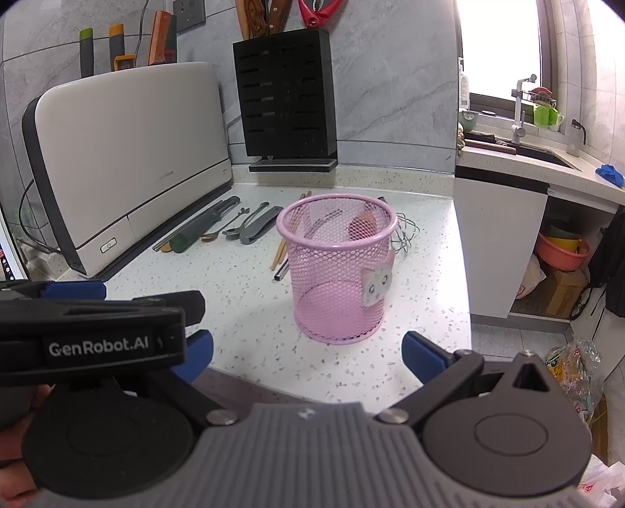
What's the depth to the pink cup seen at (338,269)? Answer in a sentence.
Relative to the camera, the pink cup seen at (338,269) sits at a depth of 18.2 centimetres.

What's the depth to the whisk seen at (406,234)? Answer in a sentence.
Relative to the camera, the whisk seen at (406,234) sits at a depth of 36.2 centimetres.

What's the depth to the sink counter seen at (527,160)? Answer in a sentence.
Relative to the camera, the sink counter seen at (527,160) sits at a depth of 73.7 centimetres.

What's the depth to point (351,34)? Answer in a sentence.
Relative to the camera, point (351,34) sits at a depth of 36.3 centimetres.

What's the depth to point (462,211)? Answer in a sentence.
Relative to the camera, point (462,211) sits at a depth of 91.3 centimetres.

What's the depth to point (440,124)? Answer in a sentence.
Relative to the camera, point (440,124) sits at a depth of 40.2 centimetres.

